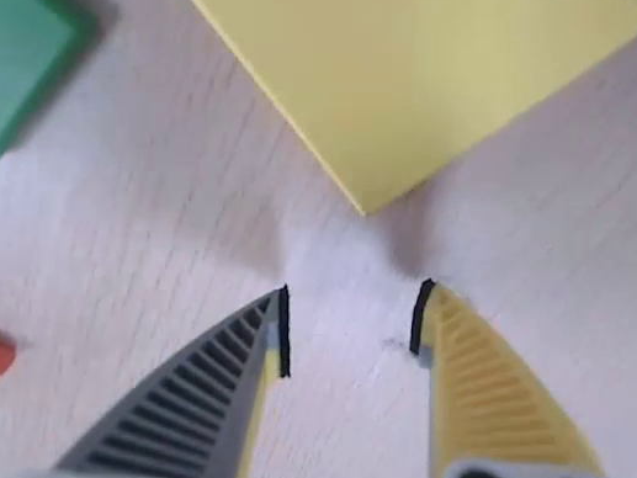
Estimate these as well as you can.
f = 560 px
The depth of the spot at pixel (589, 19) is 10.6 cm.
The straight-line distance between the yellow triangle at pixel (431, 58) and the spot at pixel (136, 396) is 8.2 cm.
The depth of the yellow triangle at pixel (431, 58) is 10.9 cm.
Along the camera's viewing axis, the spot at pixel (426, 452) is 15.9 cm out.
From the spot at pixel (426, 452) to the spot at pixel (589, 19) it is 11.6 cm.
